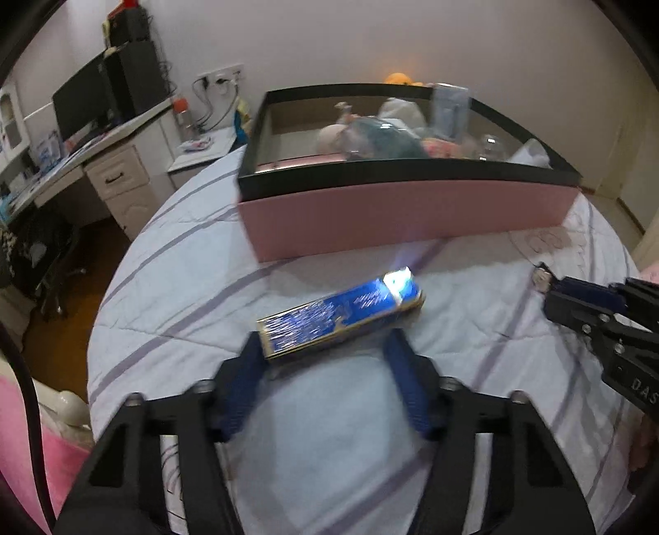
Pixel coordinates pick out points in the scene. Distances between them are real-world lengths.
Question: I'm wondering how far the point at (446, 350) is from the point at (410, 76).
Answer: approx. 1379 mm

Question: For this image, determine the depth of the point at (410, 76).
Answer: approx. 946 mm

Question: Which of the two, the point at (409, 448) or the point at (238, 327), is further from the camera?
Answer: the point at (238, 327)

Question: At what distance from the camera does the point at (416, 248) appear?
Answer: approx. 146 mm

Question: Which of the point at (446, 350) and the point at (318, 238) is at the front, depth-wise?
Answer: the point at (446, 350)

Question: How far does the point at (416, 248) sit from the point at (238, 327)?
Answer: approx. 110 mm

